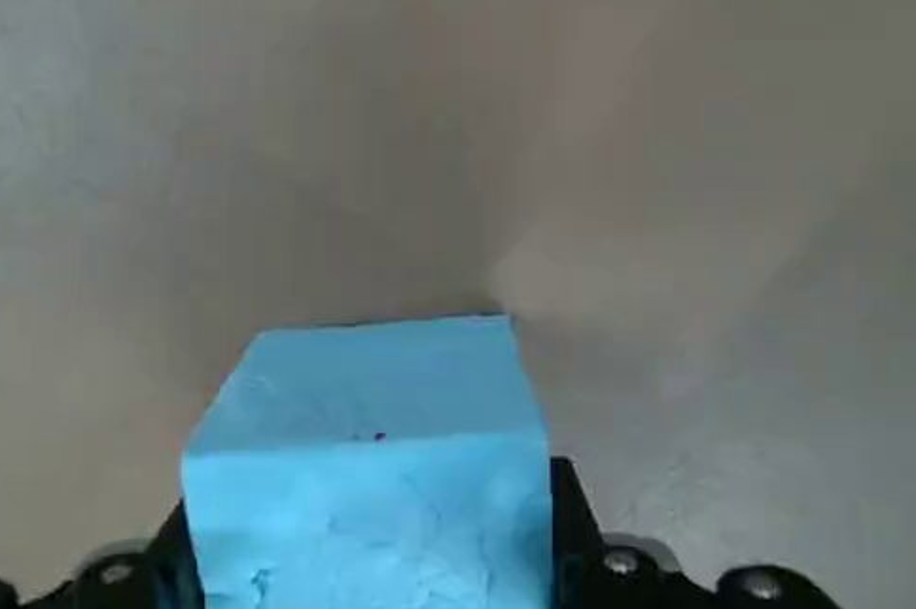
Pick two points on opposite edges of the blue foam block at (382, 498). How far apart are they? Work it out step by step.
True size ≈ 5.8 cm
Edge pixels: (185, 507), (548, 492)
Size in pixels = √((548 − 185)² + (507 − 492)²) = 363 px
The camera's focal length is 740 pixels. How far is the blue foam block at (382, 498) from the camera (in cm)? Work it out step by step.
Distance from the camera = focal length × true size ÷ size in pixels = 740 × 5.8 ÷ 363 = 11.8 cm
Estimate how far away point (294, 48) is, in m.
0.16
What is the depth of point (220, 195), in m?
0.17
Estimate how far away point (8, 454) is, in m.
0.18
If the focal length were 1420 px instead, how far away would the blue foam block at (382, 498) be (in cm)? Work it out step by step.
Distance from the camera = focal length × true size ÷ size in pixels = 1420 × 5.8 ÷ 363 = 22.7 cm
